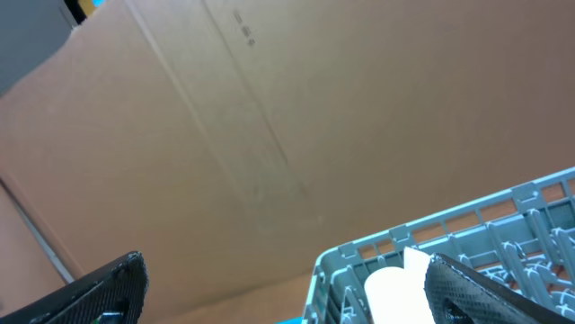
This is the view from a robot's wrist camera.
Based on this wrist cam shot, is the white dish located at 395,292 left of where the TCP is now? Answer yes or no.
No.

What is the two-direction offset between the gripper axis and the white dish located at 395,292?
12.4 cm to the right; 20.0 cm down.

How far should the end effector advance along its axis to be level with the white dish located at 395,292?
16.5 cm.

